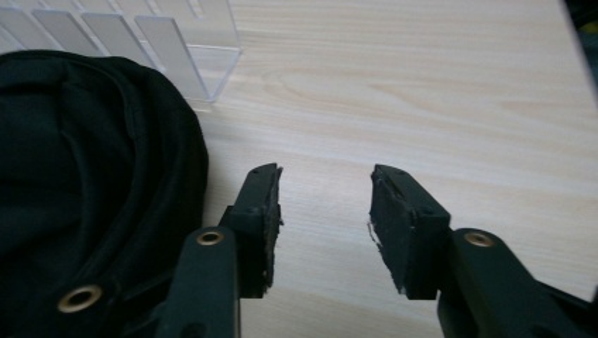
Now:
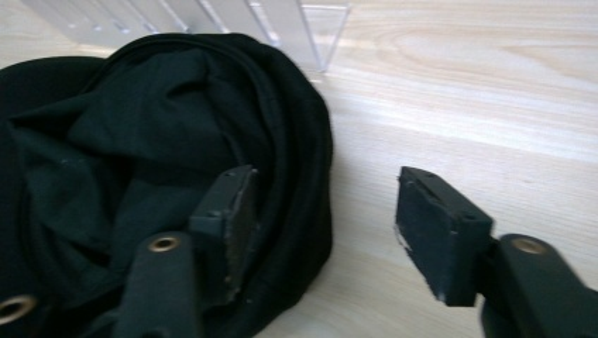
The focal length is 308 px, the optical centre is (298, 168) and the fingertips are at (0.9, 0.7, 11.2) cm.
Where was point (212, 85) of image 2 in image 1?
[67, 91]
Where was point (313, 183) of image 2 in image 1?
[170, 187]
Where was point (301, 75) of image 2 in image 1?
[174, 91]
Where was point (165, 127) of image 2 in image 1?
out of view
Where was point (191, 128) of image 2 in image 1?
[21, 127]
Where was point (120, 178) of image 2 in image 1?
out of view
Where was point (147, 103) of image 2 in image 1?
out of view
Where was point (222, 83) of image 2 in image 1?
[80, 91]
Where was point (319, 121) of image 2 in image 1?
[184, 129]
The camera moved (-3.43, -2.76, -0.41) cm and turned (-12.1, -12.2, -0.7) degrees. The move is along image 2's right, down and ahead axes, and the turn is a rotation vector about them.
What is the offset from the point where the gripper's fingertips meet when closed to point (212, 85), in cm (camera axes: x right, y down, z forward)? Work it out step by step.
Same point in image 1: (67, 91)
Lens distortion: small
With the camera's turn undone = (67, 91) rotated by (12.1, 12.2, 0.7) degrees = (145, 29)
Parallax in x = 145 − 212 = -67 px
Pixels from centre = 145 − 298 = -153 px
Depth = (focal length × move right − pixels from centre × move ahead) ÷ parallax = (308 × (-3.43) − (-153) × (-0.41)) ÷ (-67) = (-1056.44 − 62.73) ÷ (-67) = -1119.17 ÷ (-67) = 16.7 cm
Right of the camera = (x − centre x) × depth ÷ focal length = (212 − 298) × 16.7 ÷ 308 = -4.7 cm
Down from the camera = (y − centre y) × depth ÷ focal length = (85 − 168) × 16.7 ÷ 308 = -4.5 cm
Offset = (right, down, depth) − fingertips = (-4.7, -4.5, 16.7) − (0.9, 0.7, 11.2) = (-5.6, -5.2, 5.5) cm
Would closing now pinch that exact spot? no
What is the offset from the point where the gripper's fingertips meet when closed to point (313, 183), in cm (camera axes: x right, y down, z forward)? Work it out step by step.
Same point in image 1: (170, 187)
Lens distortion: small
With the camera's turn undone = (170, 187) rotated by (12.1, 12.2, 0.7) degrees = (241, 121)
Parallax in x = 241 − 313 = -72 px
Pixels from centre = 241 − 298 = -57 px
Depth = (focal length × move right − pixels from centre × move ahead) ÷ parallax = (308 × (-3.43) − (-57) × (-0.41)) ÷ (-72) = (-1056.44 − 23.37) ÷ (-72) = -1079.81 ÷ (-72) = 15.0 cm
Right of the camera = (x − centre x) × depth ÷ focal length = (313 − 298) × 15.0 ÷ 308 = 0.7 cm
Down from the camera = (y − centre y) × depth ÷ focal length = (183 − 168) × 15.0 ÷ 308 = 0.7 cm
Offset = (right, down, depth) − fingertips = (0.7, 0.7, 15.0) − (0.9, 0.7, 11.2) = (-0.2, 0.0, 3.8) cm
Would closing now pinch that exact spot? no
